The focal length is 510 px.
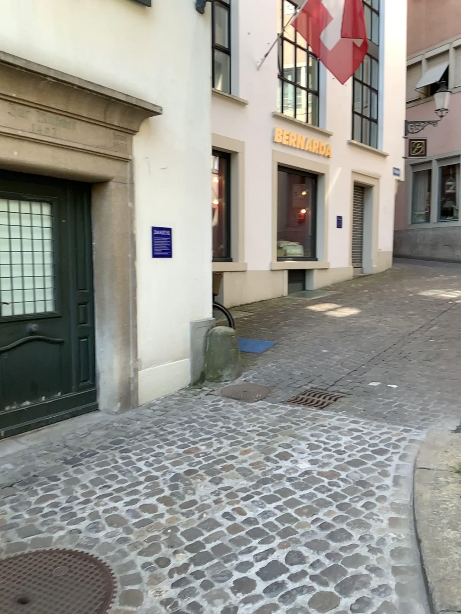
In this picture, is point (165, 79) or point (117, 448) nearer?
point (117, 448)

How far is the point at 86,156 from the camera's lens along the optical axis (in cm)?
393

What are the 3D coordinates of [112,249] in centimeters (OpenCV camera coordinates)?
(-98, -46, 426)

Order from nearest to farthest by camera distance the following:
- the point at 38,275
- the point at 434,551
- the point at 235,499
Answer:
the point at 434,551 < the point at 235,499 < the point at 38,275

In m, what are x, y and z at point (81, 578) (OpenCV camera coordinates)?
(-0.63, 1.16, 2.18)

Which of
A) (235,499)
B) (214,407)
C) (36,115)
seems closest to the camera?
(235,499)

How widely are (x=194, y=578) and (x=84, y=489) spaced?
42.9 inches

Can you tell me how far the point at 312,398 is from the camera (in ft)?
14.8

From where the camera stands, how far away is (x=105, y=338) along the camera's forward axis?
4336mm

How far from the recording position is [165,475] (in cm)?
313

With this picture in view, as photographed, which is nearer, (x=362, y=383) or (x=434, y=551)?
(x=434, y=551)

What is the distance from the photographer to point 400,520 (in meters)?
2.51

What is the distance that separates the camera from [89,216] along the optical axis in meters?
4.31

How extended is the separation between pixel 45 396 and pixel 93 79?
245cm

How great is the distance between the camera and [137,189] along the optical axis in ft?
14.5

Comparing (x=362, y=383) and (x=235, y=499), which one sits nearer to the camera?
(x=235, y=499)

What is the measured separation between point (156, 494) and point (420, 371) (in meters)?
3.11

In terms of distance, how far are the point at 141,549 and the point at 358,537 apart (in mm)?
1003

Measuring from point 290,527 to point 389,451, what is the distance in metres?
1.10

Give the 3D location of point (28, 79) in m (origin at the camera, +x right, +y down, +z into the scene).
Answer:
(-1.35, -1.51, 3.44)

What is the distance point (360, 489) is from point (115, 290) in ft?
8.24

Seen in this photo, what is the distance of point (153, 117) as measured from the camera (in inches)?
177

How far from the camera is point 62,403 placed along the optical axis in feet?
13.8
